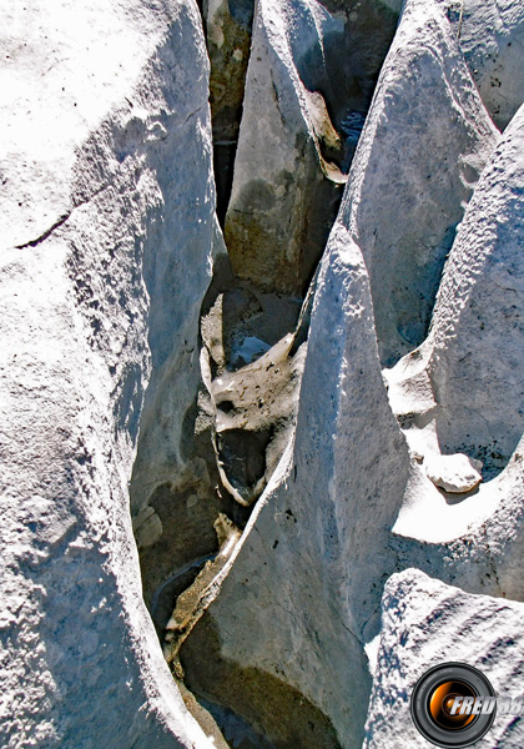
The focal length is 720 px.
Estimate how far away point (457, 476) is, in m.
1.263
